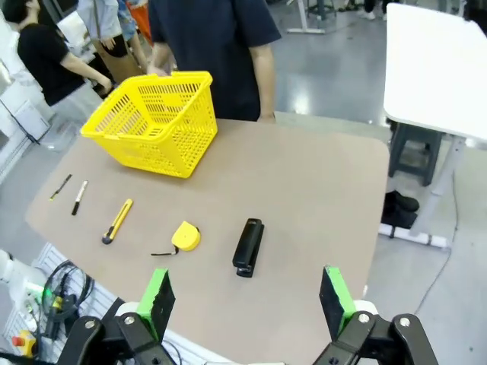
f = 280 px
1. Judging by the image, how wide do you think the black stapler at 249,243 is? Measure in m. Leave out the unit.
0.043
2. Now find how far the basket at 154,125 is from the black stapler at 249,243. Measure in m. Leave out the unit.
0.592
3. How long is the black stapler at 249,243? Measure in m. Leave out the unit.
0.119
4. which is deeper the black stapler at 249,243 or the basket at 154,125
basket
